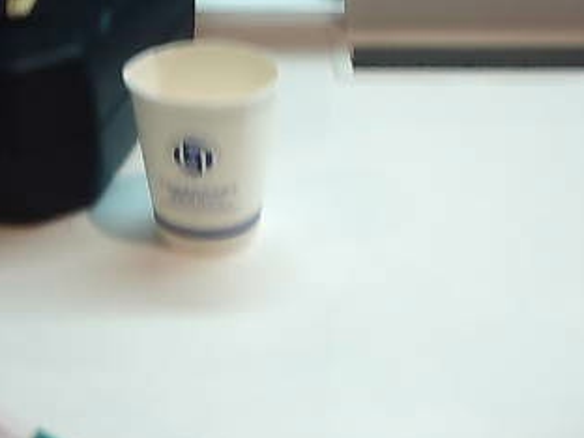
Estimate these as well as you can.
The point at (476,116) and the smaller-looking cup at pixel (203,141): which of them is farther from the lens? point at (476,116)
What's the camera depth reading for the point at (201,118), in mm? 366
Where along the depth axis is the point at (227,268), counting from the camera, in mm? 407
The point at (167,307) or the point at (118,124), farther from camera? point at (118,124)
